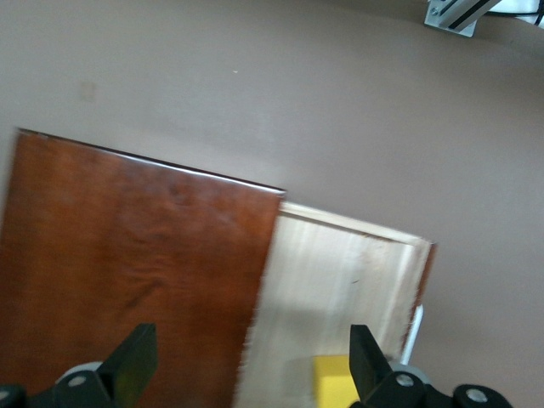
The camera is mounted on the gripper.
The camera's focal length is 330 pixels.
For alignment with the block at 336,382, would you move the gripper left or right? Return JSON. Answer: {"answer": "right"}
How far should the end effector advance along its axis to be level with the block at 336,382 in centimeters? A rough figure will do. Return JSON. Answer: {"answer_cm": 22}
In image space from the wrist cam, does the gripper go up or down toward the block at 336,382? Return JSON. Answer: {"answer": "down"}
